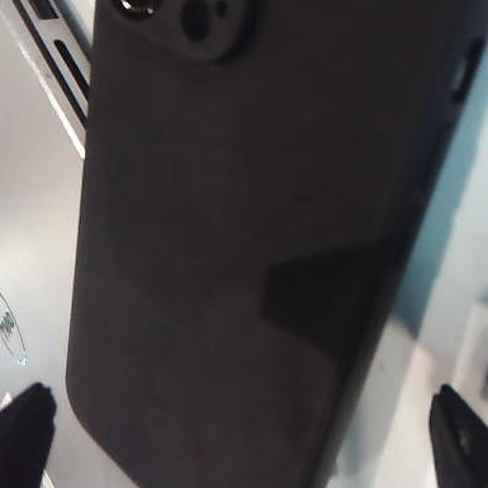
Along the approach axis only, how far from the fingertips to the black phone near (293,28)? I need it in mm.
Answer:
33 mm.
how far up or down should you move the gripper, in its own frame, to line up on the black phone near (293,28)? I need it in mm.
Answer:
Up 53 mm.
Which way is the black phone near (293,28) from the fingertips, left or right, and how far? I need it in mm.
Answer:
Right 7 mm.
